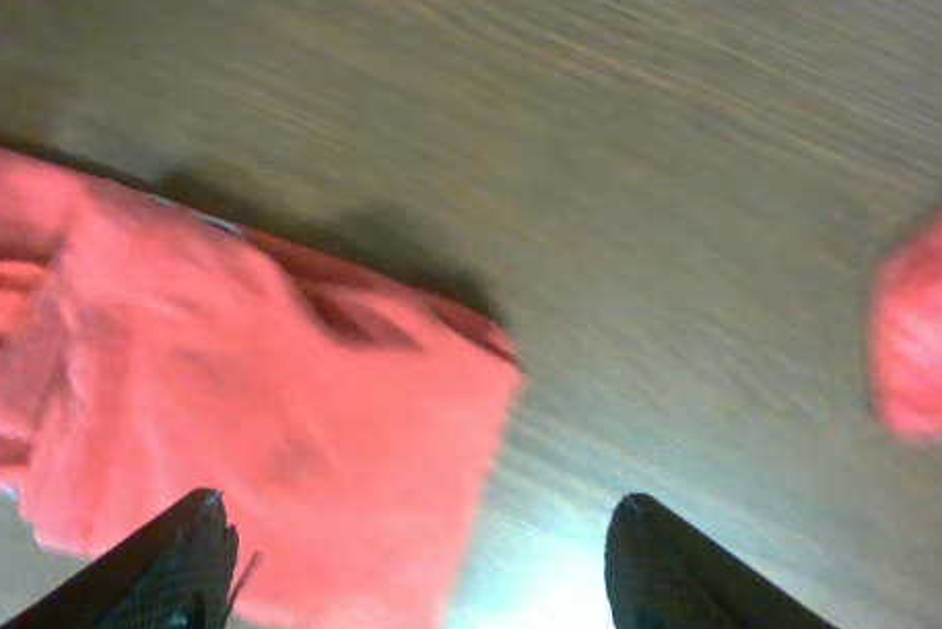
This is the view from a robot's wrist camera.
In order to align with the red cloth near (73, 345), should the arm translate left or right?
Left.
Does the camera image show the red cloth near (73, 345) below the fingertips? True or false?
False.
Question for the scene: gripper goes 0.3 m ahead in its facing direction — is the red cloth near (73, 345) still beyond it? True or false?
False.
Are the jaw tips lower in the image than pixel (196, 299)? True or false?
True.
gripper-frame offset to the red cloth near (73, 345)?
Left: 0.135 m / down: 0.059 m / forward: 0.153 m.
